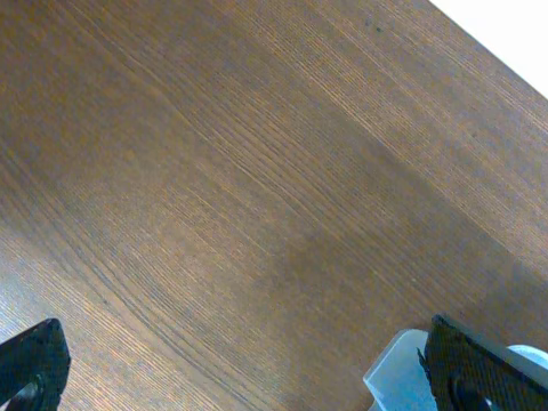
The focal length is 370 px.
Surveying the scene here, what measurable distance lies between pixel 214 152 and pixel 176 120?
46 mm

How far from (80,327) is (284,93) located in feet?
0.927

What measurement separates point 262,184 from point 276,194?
1.7 cm

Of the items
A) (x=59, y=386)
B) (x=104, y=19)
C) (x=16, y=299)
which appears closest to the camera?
(x=59, y=386)

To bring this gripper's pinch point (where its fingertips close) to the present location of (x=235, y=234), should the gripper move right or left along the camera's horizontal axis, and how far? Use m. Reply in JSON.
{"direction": "left", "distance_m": 0.028}

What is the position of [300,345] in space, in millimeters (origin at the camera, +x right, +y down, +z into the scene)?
(24, 127, 337)

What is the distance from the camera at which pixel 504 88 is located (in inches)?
15.20

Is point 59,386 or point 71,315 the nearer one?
point 59,386

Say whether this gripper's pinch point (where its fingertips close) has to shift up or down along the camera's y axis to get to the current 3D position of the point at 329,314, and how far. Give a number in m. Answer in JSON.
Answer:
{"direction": "down", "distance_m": 0.066}

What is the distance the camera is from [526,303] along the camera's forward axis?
1.213 feet

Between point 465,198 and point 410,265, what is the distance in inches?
3.40

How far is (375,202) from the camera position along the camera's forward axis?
358mm

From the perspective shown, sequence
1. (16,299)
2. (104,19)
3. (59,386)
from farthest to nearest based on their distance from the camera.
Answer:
(104,19), (16,299), (59,386)

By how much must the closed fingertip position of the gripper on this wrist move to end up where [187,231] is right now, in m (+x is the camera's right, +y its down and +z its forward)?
(-0.071, -0.011, 0.237)

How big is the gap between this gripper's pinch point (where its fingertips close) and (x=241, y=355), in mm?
256

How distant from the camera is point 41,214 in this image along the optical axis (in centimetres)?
31.6

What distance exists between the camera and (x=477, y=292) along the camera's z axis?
36.4 cm

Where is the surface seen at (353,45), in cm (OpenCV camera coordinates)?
(7.7, -15.8, 36.9)

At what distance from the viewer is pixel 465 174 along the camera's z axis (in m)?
0.373

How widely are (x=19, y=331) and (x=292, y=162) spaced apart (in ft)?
0.934

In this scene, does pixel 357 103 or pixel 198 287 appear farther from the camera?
pixel 357 103

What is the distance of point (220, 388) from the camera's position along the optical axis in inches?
12.78

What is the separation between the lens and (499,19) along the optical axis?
37.6cm

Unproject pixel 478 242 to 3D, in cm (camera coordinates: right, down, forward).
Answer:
(19.7, 3.6, 36.8)

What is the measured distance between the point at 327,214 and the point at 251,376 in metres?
0.162

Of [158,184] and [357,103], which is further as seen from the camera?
[357,103]

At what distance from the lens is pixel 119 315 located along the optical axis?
0.318 m
